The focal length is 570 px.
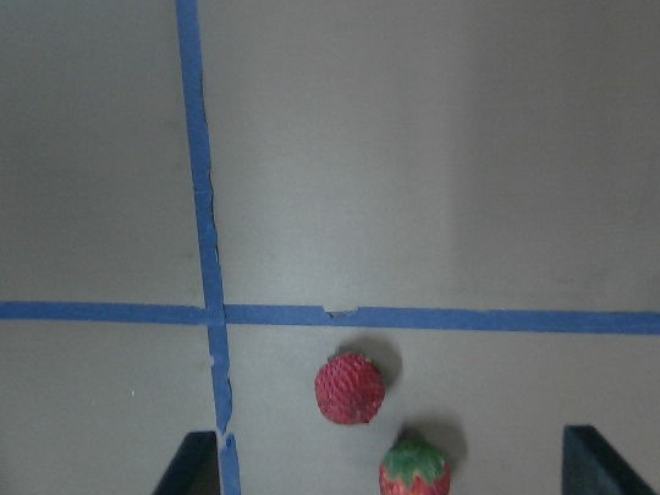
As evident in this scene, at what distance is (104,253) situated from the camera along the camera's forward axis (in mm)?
284

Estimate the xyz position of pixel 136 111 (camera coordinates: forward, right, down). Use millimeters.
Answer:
(263, -89, -63)

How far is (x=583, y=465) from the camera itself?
0.13 m

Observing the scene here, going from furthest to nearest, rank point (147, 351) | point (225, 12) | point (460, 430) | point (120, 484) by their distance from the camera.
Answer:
1. point (120, 484)
2. point (147, 351)
3. point (460, 430)
4. point (225, 12)

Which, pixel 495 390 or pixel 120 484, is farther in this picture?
pixel 120 484

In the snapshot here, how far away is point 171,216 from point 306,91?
0.289ft

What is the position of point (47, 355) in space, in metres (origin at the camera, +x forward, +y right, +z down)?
(0.306, -0.150, 0.057)

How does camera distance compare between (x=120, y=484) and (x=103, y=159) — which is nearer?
(x=103, y=159)

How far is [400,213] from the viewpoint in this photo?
0.25m

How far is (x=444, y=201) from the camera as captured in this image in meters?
0.24

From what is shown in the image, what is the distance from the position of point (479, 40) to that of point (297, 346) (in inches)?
6.24

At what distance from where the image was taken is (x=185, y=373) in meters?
0.29

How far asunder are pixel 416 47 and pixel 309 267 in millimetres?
106

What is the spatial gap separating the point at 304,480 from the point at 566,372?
5.51 inches

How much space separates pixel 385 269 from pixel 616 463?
0.469ft

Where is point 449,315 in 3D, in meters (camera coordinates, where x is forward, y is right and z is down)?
(0.254, 0.053, 0.031)

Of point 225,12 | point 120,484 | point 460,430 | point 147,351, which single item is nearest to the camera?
point 225,12

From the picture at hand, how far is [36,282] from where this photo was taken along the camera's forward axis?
29.7 cm

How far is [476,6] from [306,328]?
15.8 cm

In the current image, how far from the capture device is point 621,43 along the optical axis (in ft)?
0.70

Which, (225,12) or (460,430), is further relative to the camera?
(460,430)

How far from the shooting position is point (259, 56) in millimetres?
245

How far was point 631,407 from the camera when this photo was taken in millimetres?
245
